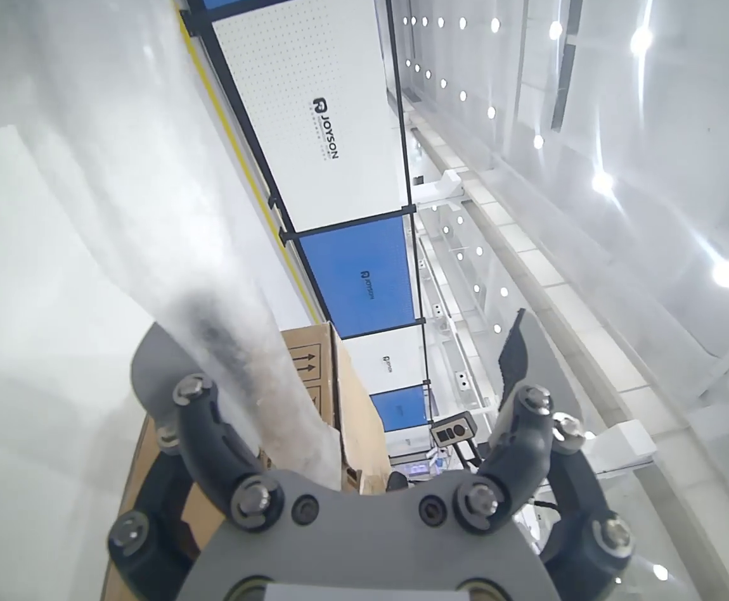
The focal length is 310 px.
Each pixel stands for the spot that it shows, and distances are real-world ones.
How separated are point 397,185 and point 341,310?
1.540m

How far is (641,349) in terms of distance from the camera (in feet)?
14.567

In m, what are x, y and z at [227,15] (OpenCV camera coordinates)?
(-0.804, -1.667, 1.653)

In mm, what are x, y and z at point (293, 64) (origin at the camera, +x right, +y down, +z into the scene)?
(-453, -1503, 1858)

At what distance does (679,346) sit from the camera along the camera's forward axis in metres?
3.836

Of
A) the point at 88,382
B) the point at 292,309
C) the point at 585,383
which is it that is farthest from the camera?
the point at 585,383

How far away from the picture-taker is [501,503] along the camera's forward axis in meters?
0.060

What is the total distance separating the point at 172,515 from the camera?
0.239ft

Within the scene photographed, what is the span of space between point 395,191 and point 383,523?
8.589 ft

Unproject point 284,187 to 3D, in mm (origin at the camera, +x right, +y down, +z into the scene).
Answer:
(-643, -917, 2432)

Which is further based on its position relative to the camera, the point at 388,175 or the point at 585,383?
the point at 585,383

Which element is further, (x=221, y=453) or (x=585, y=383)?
(x=585, y=383)

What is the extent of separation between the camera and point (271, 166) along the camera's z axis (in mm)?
2305

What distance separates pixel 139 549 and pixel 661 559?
655.4cm

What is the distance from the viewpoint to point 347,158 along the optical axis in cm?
229.3

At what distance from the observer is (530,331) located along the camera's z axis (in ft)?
0.339

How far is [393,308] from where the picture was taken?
11.278ft

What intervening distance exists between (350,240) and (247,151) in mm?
1104

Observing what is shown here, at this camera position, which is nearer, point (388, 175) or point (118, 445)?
point (118, 445)

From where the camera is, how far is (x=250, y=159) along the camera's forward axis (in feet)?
7.382

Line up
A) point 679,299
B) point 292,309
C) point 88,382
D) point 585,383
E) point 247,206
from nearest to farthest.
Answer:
1. point 88,382
2. point 247,206
3. point 292,309
4. point 679,299
5. point 585,383

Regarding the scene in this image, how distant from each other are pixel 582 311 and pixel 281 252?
210.29 inches

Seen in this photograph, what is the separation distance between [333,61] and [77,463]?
232.7 cm
